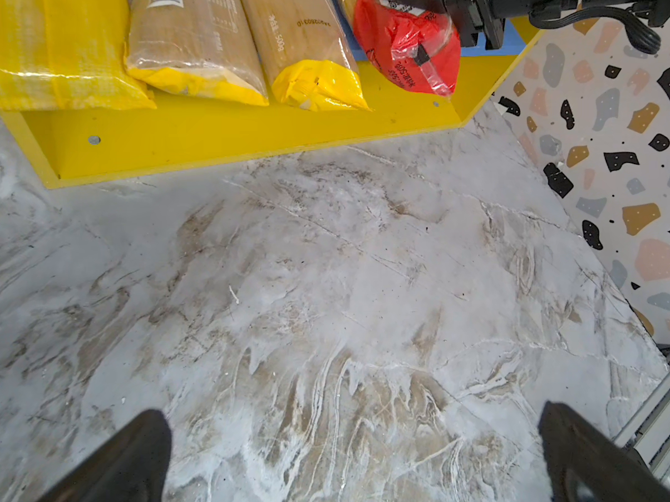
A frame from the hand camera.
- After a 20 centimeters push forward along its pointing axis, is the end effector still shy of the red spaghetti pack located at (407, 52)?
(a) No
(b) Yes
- b
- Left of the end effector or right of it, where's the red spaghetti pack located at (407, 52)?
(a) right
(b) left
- a
